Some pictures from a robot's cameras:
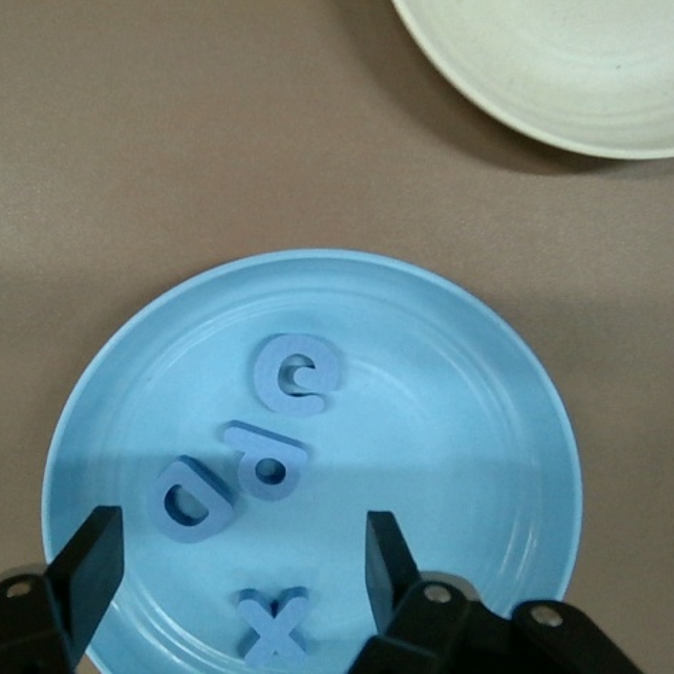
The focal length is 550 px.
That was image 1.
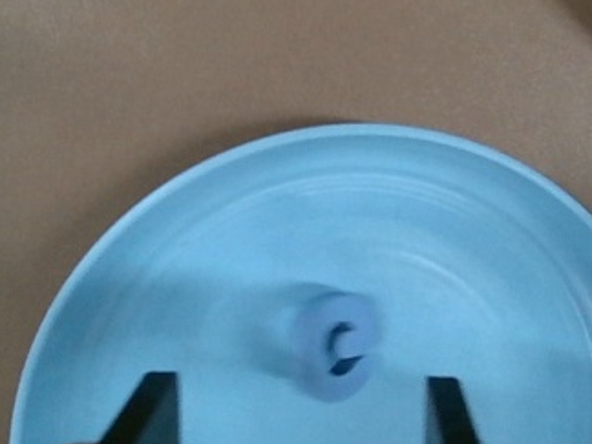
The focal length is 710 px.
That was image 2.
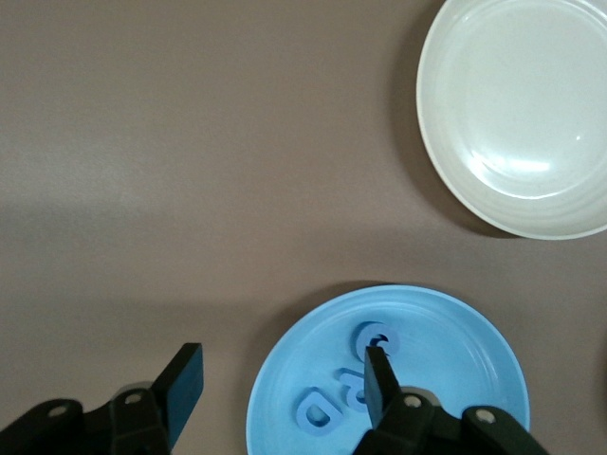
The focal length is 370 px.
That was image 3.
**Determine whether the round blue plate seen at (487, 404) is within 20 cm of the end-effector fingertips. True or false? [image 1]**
True

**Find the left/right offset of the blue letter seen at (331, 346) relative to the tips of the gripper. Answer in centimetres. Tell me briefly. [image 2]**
0.6 cm to the right or so.

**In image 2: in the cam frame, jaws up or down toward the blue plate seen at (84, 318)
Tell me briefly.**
Up, toward the blue plate seen at (84, 318).

